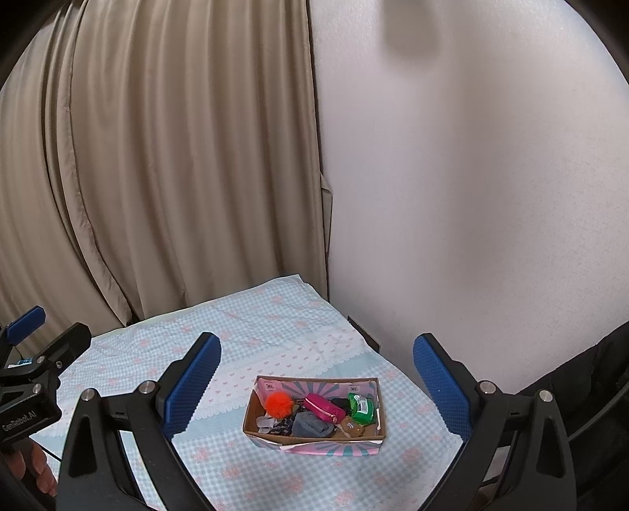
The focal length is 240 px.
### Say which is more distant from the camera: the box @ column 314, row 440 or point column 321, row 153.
point column 321, row 153

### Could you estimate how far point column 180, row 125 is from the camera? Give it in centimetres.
77.1 cm

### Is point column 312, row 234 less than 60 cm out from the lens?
no

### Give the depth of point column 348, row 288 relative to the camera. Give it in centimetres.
106.5 cm

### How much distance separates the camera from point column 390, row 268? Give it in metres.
0.782 m

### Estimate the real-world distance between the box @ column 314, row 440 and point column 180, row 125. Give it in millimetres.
1134 mm

